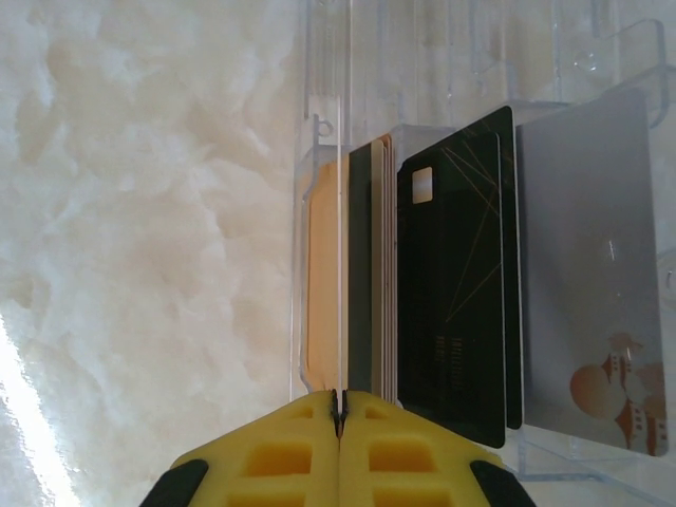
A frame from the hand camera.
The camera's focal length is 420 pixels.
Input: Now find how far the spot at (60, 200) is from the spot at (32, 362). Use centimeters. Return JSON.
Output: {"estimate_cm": 6.3}
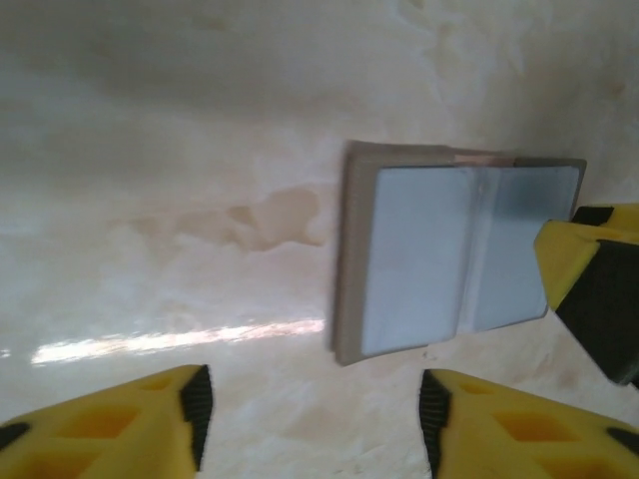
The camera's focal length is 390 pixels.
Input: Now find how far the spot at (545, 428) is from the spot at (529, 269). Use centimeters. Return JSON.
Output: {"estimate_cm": 18.7}
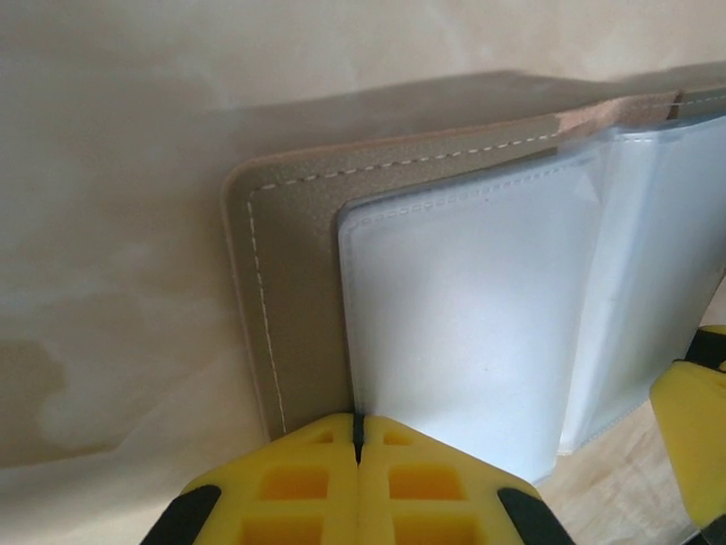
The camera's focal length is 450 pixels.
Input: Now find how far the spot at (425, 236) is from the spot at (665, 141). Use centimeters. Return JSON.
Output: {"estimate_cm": 6.4}
